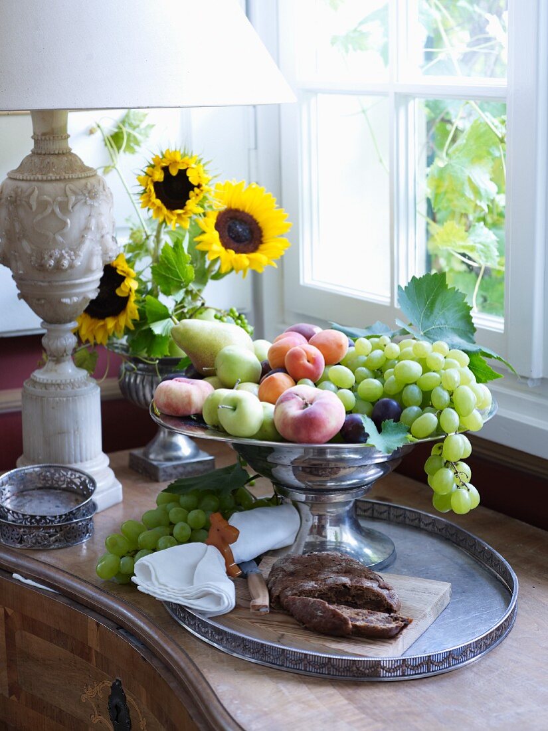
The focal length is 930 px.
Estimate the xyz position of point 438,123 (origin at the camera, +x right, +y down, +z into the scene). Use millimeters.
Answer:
(256, -376, 1455)

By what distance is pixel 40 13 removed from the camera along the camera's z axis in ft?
3.45

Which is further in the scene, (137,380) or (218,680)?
(137,380)

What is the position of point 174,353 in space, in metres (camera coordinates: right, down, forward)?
(-0.15, -0.02, 1.42)

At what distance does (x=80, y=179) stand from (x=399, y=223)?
52 centimetres

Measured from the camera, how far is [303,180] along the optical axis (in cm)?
168

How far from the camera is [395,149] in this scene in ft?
4.78

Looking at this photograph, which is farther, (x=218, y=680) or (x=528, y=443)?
(x=528, y=443)

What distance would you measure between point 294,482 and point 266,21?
96cm

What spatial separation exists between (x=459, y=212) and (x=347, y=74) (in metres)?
0.32

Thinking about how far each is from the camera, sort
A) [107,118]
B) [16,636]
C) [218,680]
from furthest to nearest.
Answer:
1. [107,118]
2. [16,636]
3. [218,680]

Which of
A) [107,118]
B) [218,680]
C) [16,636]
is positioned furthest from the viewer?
[107,118]

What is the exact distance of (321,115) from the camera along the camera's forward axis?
1.65m

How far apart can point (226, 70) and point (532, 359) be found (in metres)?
0.55

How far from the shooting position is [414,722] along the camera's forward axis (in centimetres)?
85

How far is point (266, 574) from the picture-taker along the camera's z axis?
1095 mm

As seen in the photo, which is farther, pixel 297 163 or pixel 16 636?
pixel 297 163

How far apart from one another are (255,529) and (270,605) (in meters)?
0.12

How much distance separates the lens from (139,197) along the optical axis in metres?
1.55

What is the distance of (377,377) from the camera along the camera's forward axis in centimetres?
111

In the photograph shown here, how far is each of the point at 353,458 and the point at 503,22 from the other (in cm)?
68

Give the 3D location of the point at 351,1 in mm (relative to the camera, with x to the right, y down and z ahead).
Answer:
(127, -597, 1535)

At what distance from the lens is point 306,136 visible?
1.66m
